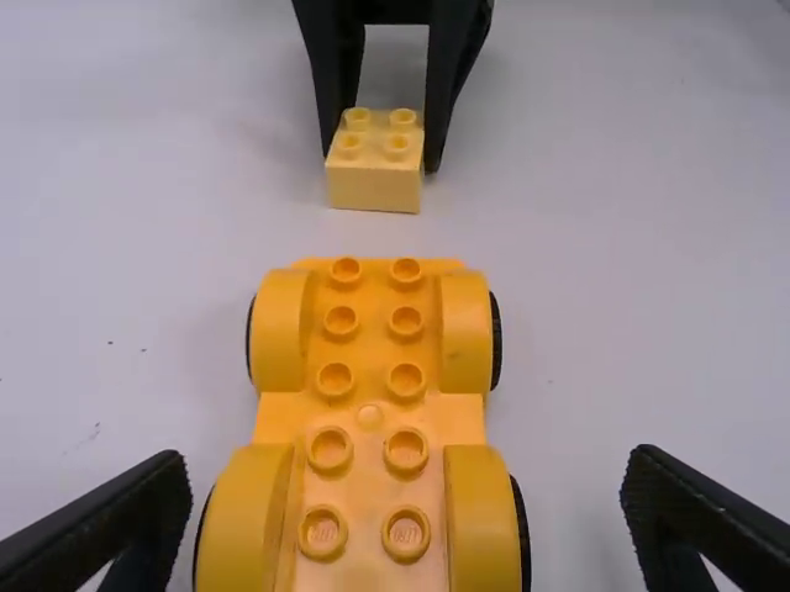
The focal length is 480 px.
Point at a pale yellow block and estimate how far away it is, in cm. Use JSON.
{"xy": [374, 159], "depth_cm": 16.1}
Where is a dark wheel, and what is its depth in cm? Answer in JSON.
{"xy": [498, 350], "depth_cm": 12.0}
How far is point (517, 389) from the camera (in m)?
0.135
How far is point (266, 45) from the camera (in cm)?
25.0
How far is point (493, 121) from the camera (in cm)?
21.2
